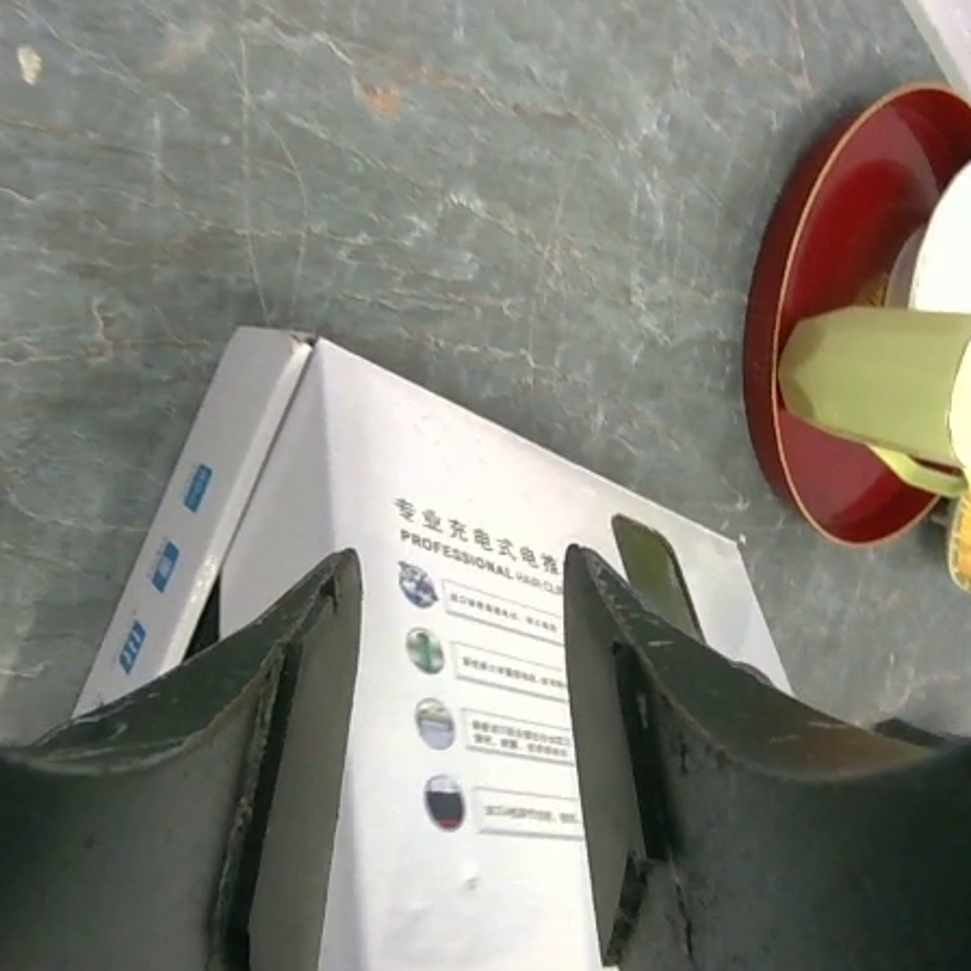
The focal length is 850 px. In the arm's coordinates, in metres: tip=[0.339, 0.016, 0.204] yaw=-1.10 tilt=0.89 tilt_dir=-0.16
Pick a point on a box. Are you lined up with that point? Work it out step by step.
Box: pixel (315, 456)
Going straight down, the gripper lands at: (145, 418)
Offset right in the image: about 0.026 m
Offset up in the image: about -0.003 m
Image right, in the arm's axes = (cos(yaw), sin(yaw)) = (cos(-1.10), sin(-1.10)) = (0.454, -0.891)
Image up, in the arm's axes = (-sin(yaw), cos(yaw)) = (0.891, 0.454)
Move = offset right * image right + offset up * image up = 0.026 * (0.454, -0.891) + (-0.003) * (0.891, 0.454) = (0.009, -0.025) m
Goal = tip + move = (0.339, 0.016) + (0.009, -0.025) = (0.348, -0.009) m
Distance to move = sqrt(0.009^2 + (-0.025)^2) = 0.027 m
Lined up (within 0.02 m)? 0.027 >= 0.02, so no
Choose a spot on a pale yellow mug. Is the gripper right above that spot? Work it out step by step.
Pale yellow mug: pixel (913, 384)
Going straight down, the gripper lands at: (145, 418)
Offset right in the image: about 0.360 m
Offset up in the image: about -0.008 m (measured parallel to the ground, though from here the point appears above the landing spot)
Image right, in the arm's axes = (cos(yaw), sin(yaw)) = (cos(-1.10), sin(-1.10)) = (0.454, -0.891)
Image up, in the arm's axes = (-sin(yaw), cos(yaw)) = (0.891, 0.454)
Move = offset right * image right + offset up * image up = 0.360 * (0.454, -0.891) + (-0.008) * (0.891, 0.454) = (0.156, -0.324) m
Goal = tip + move = (0.339, 0.016) + (0.156, -0.324) = (0.495, -0.308) m
Distance to move = sqrt(0.156^2 + (-0.324)^2) = 0.360 m
Lined up (within 0.02 m)? 0.360 >= 0.02, so no
